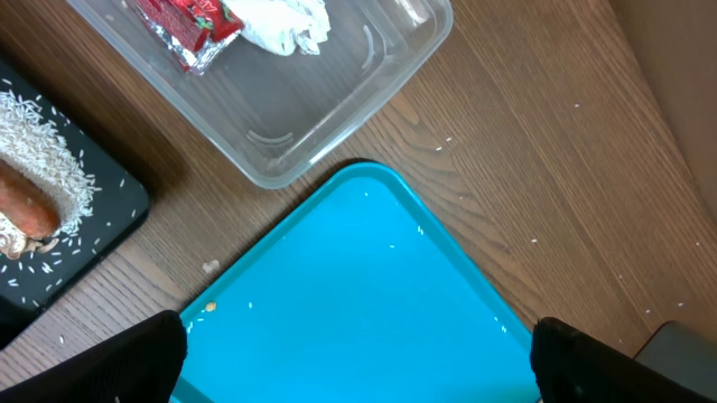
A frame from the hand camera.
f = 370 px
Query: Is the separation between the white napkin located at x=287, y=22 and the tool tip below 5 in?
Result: Nope.
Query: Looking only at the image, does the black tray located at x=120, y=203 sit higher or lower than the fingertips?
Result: Higher.
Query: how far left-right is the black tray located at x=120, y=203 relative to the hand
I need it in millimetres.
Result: 198 mm to the left.
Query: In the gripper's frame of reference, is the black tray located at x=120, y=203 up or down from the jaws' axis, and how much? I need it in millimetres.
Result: 59 mm down.
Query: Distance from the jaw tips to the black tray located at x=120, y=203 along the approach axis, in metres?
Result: 0.197 m.
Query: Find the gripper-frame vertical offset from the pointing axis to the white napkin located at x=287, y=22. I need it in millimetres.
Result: 74 mm up.
